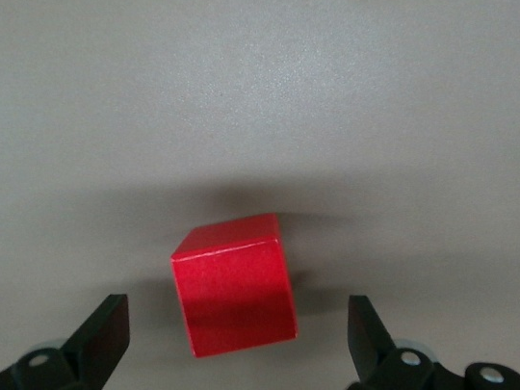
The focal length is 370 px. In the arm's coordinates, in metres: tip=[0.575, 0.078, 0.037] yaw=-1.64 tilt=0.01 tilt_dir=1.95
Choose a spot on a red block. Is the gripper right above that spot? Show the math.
Red block: at (228, 265)
Spot straight below the gripper: (239, 304)
Offset right in the picture ≈ -0.004 m
Offset up in the picture ≈ 0.018 m
Picture right, in the arm's axes = (cos(yaw), sin(yaw)) = (cos(-1.64), sin(-1.64)) = (-0.069, -0.998)
Picture up, in the arm's axes = (-sin(yaw), cos(yaw)) = (0.998, -0.069)
Move = offset right × picture right + offset up × picture up = -0.004 × (-0.069, -0.998) + 0.018 × (0.998, -0.069) = (0.018, 0.003) m
New position = tip + move = (0.575, 0.078) + (0.018, 0.003) = (0.593, 0.081) m
Length of the move = √(0.018² + 0.003²) = 0.018 m
Lined up (within 0.02 m)? 0.018 < 0.02, so yes
